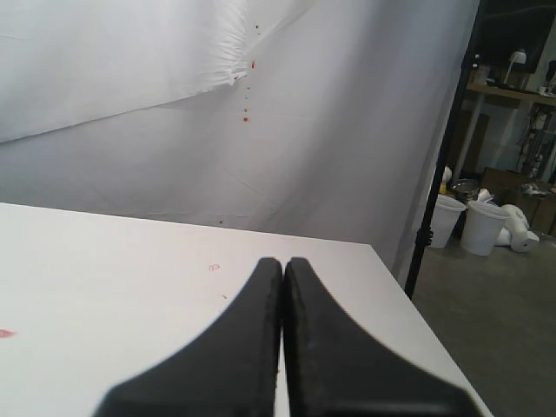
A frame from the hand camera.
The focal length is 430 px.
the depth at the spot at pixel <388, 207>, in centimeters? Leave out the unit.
111.5

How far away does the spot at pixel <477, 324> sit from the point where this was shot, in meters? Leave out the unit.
2.152

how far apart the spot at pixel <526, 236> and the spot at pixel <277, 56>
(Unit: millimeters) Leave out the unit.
3038

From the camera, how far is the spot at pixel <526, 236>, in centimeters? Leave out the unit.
326.1

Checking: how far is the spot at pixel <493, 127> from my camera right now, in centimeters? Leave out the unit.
389.0

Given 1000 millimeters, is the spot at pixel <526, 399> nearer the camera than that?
Nope

